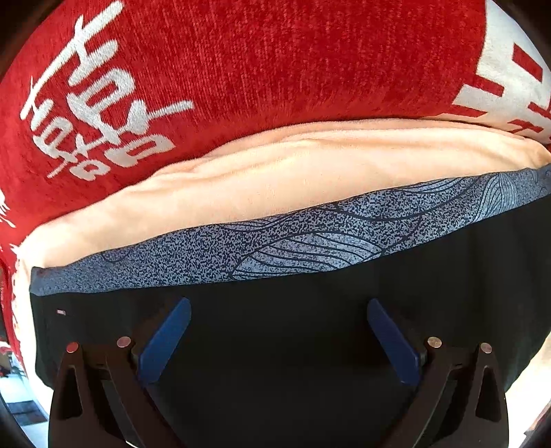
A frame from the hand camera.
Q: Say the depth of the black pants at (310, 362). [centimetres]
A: Roughly 9.6 cm.
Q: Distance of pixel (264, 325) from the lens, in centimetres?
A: Roughly 10.7 cm.
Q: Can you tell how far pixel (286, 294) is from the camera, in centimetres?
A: Roughly 11.1 cm.
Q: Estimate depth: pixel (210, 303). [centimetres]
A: Roughly 11.6 cm.
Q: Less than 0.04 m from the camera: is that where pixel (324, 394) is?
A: No.
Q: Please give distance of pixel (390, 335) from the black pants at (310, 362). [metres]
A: Roughly 0.046 m.
